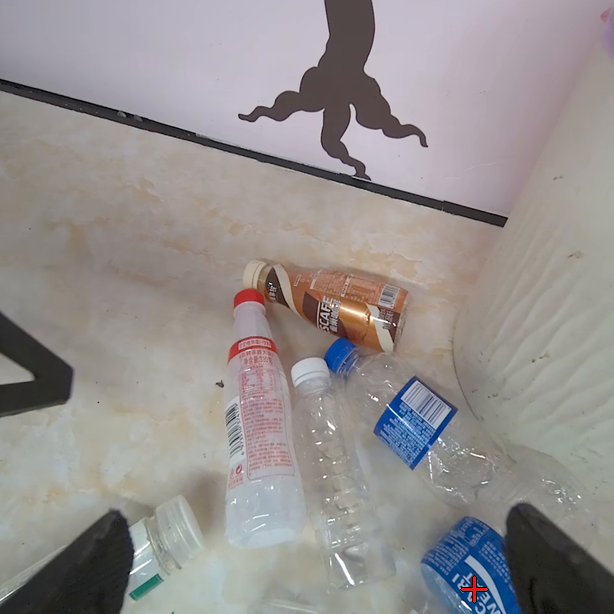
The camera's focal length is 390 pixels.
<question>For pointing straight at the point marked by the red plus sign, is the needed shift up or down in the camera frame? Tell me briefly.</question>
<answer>Shift down, then it points at the point marked by the red plus sign.</answer>
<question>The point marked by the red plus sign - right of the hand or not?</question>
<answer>yes</answer>
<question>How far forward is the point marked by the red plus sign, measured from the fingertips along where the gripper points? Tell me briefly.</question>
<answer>Approximately 7 cm.</answer>
